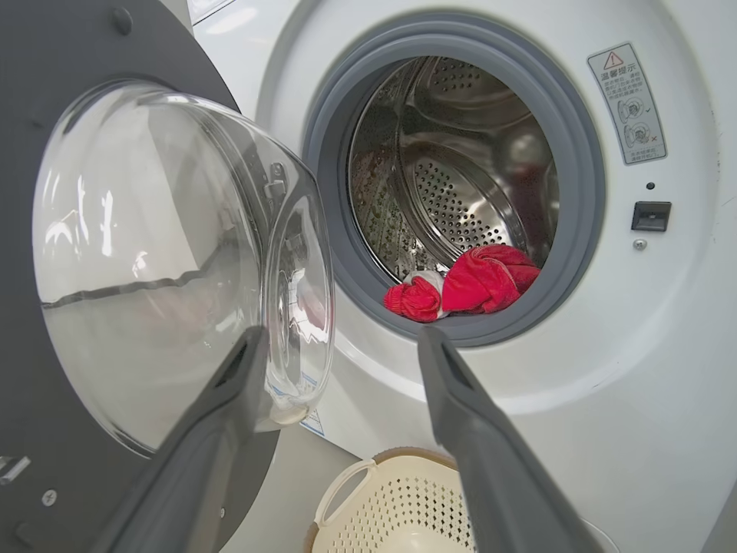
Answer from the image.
**Taking depth into account, what's the distance between the spot at [18, 408] and the gasket at pixel [576, 253], in inches?**
14.9 inches

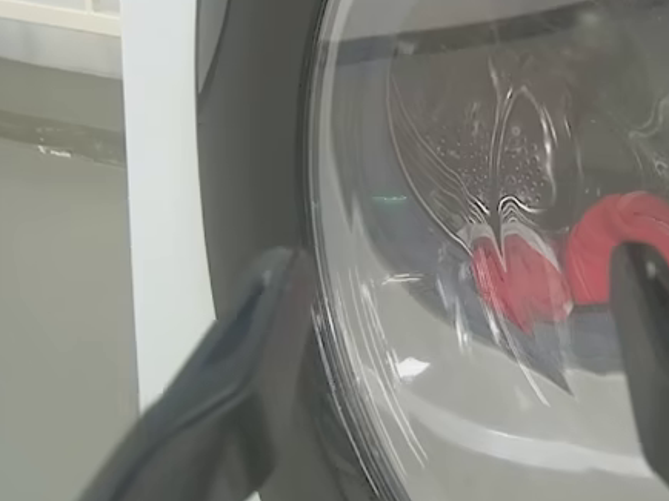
**Taking depth into account, what's the distance between the spot at [99, 282] and the spot at [77, 255], in inches?**
3.1 inches

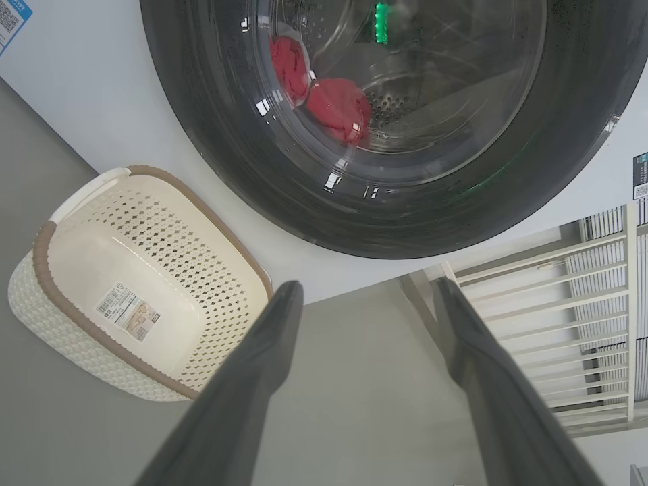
**Taking depth into account, what's the distance between the spot at [26, 25] and the white railing at pixel [541, 303], in inches?**
74.0 inches

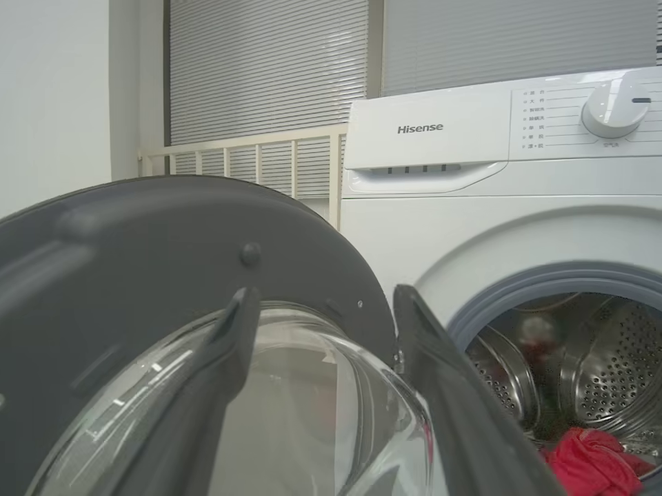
**Taking depth into account, what's the distance between the spot at [629, 79] and the spot at [615, 272], in inches?**
7.5 inches

